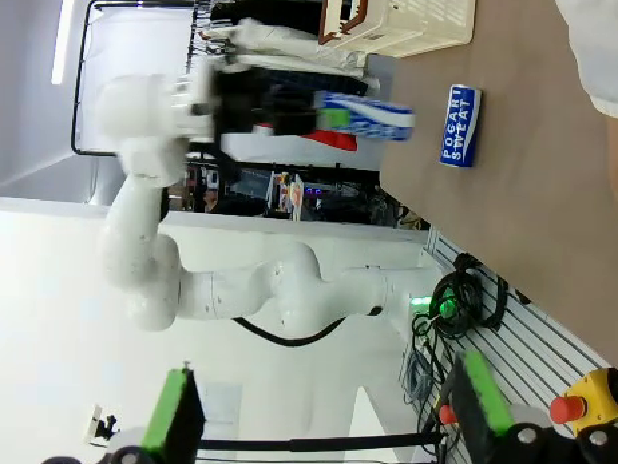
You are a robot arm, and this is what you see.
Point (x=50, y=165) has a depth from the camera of 2.924 metres.
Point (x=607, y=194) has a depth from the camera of 0.451 metres.
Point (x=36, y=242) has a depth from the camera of 1.786 metres.
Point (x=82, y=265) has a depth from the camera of 1.830 metres.
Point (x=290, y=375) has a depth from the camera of 2.082 metres.
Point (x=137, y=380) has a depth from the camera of 1.991 metres.
